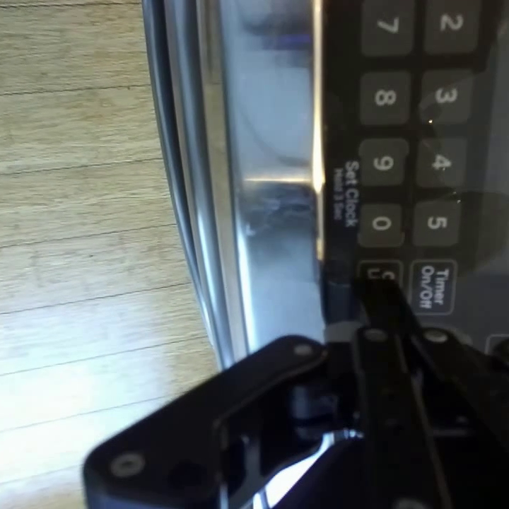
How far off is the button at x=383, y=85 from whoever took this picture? 15 cm
